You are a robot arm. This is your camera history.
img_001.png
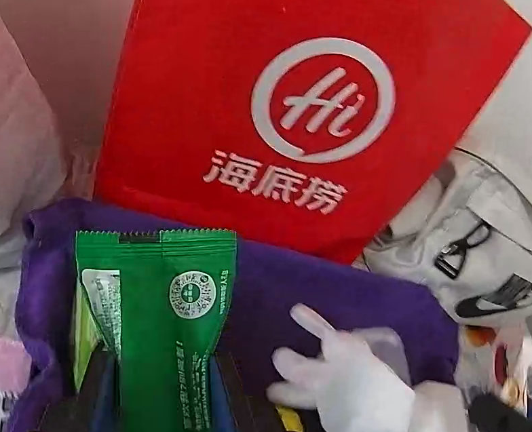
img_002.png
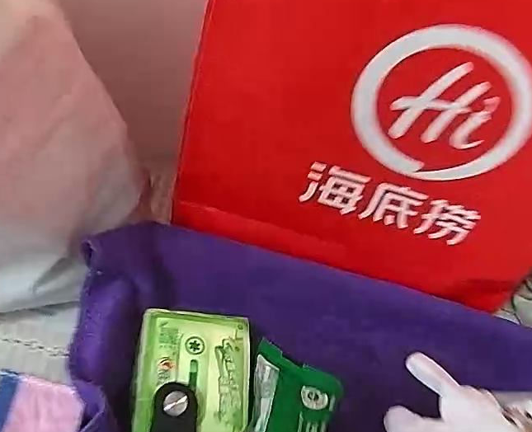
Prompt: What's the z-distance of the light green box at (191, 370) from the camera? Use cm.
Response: approximately 23.5 cm

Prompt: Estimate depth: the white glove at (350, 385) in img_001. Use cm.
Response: approximately 23.8 cm

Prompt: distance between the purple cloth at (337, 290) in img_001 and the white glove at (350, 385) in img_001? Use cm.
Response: approximately 10.9 cm

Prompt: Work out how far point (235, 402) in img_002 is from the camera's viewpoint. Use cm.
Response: approximately 22.9 cm

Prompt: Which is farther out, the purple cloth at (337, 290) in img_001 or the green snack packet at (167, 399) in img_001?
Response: the purple cloth

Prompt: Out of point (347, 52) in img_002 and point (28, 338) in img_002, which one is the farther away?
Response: point (28, 338) in img_002

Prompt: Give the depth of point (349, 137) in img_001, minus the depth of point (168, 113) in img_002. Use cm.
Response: -7.8 cm

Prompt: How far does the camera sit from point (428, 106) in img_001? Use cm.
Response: approximately 24.4 cm

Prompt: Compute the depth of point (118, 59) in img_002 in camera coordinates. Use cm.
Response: approximately 31.1 cm

